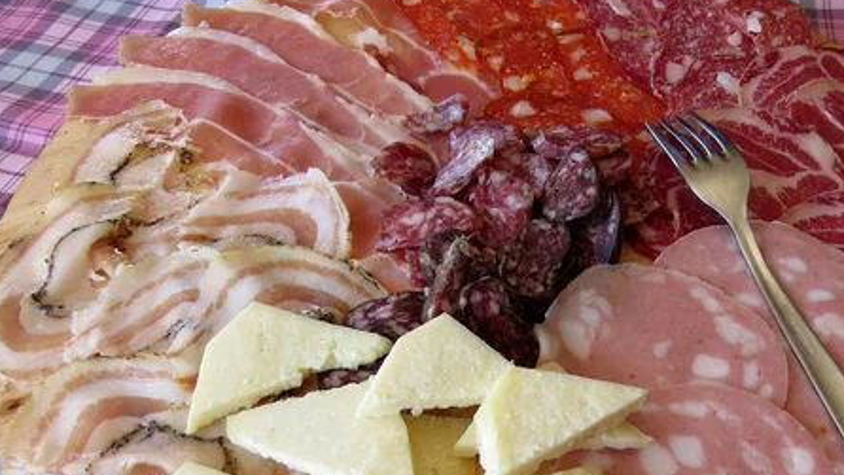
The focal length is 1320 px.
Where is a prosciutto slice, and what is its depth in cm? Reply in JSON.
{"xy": [220, 112], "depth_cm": 57.1}
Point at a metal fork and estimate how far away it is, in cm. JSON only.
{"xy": [824, 371], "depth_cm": 46.6}
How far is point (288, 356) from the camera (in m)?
0.46
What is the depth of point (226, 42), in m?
0.61
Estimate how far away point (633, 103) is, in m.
0.60
